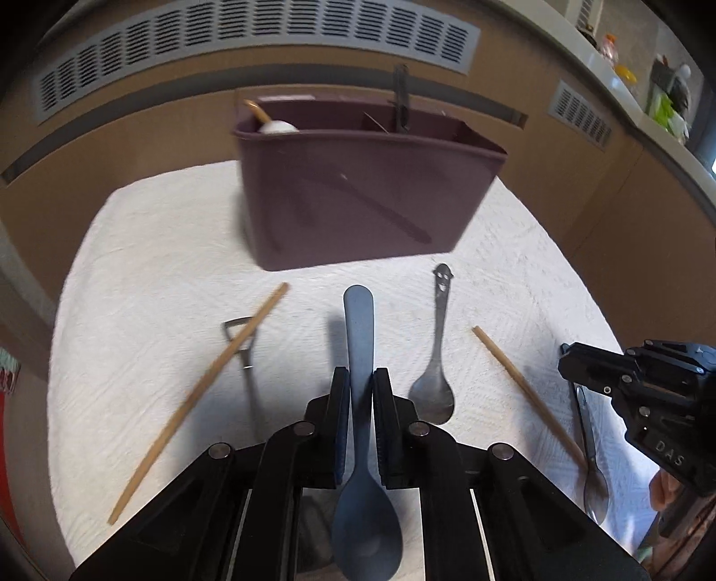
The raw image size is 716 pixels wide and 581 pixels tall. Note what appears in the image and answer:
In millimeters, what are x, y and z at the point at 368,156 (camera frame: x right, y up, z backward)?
(5, 80, -136)

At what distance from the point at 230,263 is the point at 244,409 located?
109 millimetres

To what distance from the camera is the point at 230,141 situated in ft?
0.89

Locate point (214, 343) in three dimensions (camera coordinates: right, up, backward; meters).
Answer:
(-0.090, -0.026, -0.153)

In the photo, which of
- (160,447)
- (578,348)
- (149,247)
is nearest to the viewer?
(160,447)

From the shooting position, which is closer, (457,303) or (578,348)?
(578,348)

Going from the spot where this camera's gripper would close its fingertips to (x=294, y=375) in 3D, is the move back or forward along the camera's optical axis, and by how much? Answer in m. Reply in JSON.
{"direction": "forward", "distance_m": 0.021}

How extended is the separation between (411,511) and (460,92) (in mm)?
458

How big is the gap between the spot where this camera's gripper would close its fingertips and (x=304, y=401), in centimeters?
3.9

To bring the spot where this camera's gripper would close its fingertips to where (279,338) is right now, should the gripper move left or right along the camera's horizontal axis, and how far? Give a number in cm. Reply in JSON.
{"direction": "left", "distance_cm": 4.8}

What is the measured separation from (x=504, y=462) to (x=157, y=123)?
1.335 ft

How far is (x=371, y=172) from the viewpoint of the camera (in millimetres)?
146

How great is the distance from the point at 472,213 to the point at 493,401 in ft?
0.48

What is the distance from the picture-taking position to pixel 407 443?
0.08 metres

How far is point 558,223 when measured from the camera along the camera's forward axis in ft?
1.96

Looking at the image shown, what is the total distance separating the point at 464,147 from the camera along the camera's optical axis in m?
0.14

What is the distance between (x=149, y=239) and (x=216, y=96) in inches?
7.18

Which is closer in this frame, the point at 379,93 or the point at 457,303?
the point at 457,303

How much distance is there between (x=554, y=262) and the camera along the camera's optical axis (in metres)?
0.27

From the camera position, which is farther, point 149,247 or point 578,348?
point 149,247

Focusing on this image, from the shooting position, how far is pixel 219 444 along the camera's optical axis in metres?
0.07

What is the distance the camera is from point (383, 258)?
0.717 feet

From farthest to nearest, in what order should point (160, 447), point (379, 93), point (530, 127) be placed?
point (530, 127)
point (379, 93)
point (160, 447)

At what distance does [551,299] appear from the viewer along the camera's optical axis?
0.754 feet

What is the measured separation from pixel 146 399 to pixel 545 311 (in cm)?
32.4

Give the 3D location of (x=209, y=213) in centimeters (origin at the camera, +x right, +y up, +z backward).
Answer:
(-13.9, 8.3, -22.0)

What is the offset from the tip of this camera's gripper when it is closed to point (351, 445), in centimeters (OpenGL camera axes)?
(-0.4, -4.1, -0.2)
